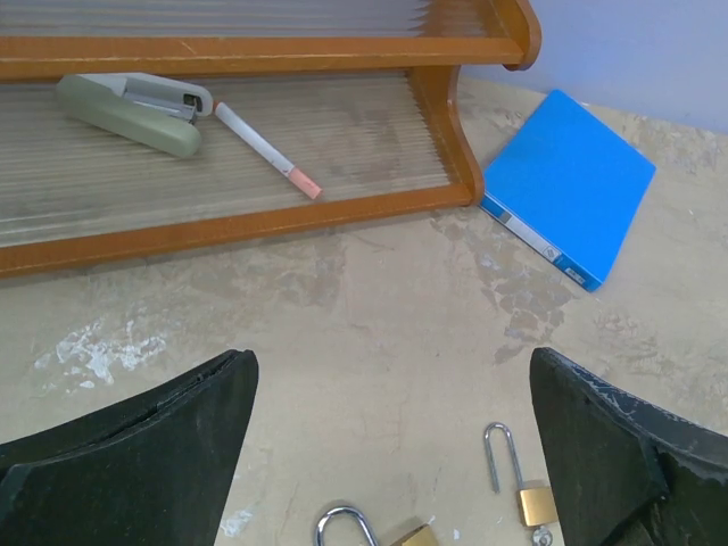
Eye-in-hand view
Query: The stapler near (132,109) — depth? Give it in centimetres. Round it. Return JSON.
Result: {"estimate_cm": 40}
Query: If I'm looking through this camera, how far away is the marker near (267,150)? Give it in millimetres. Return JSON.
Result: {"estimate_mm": 425}
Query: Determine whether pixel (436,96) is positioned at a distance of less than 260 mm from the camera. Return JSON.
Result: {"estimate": false}
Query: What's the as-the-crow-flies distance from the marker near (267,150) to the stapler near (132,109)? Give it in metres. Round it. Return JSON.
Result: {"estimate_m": 0.10}
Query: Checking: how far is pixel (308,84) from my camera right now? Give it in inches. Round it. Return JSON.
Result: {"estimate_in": 20}
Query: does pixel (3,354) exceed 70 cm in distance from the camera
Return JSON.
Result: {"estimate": false}
